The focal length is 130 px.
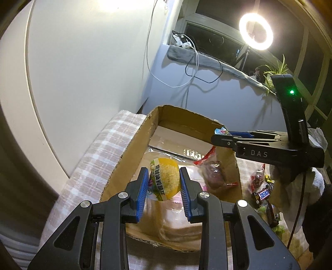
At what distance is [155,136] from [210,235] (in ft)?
0.798

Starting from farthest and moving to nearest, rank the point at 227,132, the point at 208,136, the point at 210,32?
the point at 210,32, the point at 208,136, the point at 227,132

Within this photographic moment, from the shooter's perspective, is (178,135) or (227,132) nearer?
(227,132)

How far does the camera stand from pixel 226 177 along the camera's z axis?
0.192 metres

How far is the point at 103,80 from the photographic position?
0.209m

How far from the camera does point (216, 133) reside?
202mm

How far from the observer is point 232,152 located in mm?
210

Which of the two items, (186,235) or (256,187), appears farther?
(256,187)

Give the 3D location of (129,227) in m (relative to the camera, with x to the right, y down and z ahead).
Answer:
(-0.046, 0.119, 0.136)

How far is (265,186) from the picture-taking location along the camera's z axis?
0.749ft

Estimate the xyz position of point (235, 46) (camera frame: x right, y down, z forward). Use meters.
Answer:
(0.762, -0.961, 0.930)

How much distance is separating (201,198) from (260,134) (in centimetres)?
17.1

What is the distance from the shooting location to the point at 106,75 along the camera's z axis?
21.2 centimetres

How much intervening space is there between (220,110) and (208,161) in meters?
0.580

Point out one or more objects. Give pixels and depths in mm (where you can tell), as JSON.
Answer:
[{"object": "checked tablecloth", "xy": [93, 158], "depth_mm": 206}, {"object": "ring light", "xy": [255, 31]}, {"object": "yellow snack pack", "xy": [165, 179], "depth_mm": 105}, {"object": "red tie", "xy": [206, 157]}, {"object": "open cardboard box", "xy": [132, 154], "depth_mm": 186}, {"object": "white wall", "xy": [83, 62], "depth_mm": 134}]

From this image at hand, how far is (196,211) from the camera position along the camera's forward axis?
6.8cm

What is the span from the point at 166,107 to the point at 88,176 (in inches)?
8.41

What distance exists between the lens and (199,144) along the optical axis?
11.66 inches
